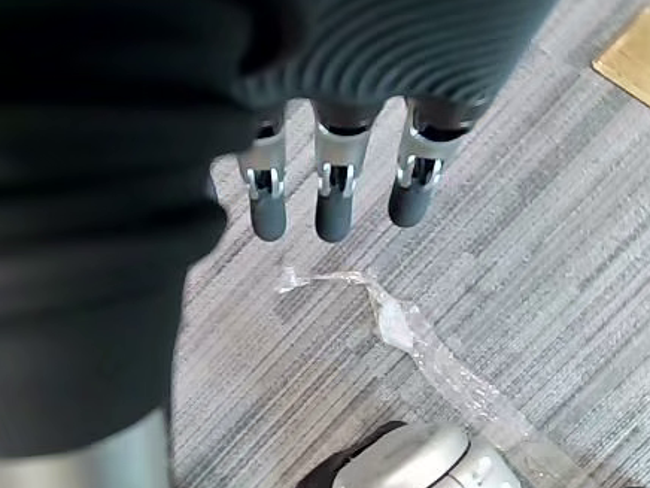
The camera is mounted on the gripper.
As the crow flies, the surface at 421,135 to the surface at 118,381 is 0.110 meters.
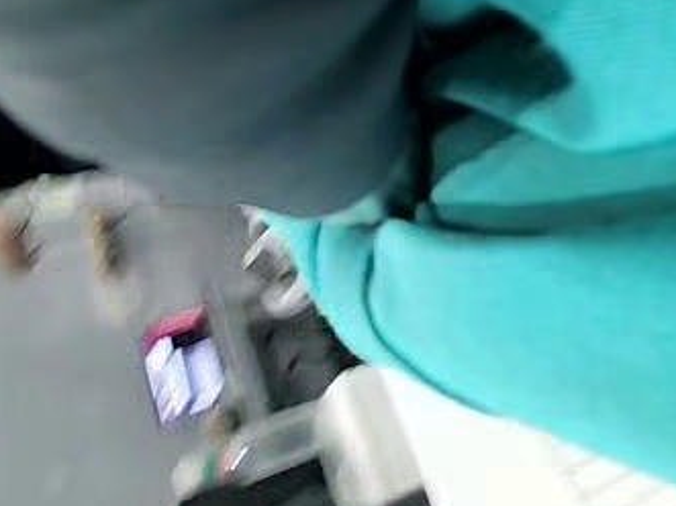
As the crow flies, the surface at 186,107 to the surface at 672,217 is 0.065 meters.
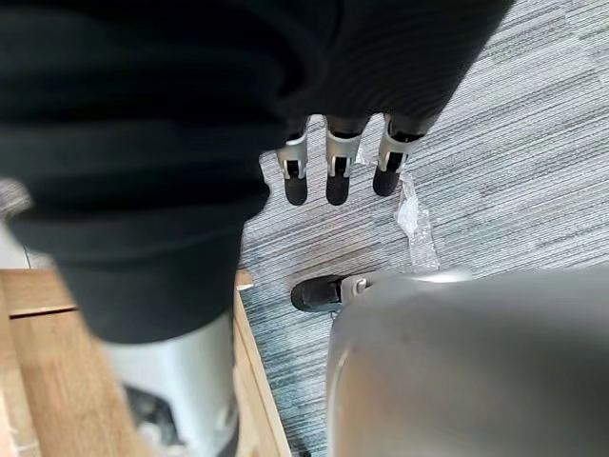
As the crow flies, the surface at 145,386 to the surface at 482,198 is 0.613 meters.
